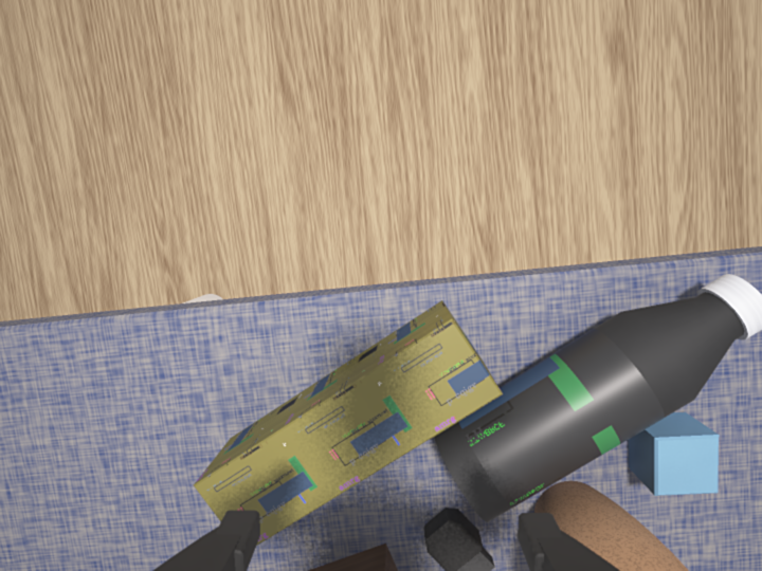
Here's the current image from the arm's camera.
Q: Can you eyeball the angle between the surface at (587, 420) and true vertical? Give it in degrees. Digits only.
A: 82
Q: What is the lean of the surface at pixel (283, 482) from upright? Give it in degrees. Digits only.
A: 90
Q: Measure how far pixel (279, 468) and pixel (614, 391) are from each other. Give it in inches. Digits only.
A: 6.2
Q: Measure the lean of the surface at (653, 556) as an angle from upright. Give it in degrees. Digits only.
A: 2
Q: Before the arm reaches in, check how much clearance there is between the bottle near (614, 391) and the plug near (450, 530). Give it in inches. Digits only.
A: 0.7
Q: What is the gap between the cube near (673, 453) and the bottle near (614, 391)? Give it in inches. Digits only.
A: 0.3
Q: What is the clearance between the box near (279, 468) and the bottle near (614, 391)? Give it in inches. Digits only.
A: 0.4
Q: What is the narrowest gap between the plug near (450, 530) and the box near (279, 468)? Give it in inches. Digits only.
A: 2.4
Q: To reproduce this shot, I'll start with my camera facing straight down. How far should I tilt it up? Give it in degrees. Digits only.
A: 8
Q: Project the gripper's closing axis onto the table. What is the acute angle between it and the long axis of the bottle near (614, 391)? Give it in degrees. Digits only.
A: 34
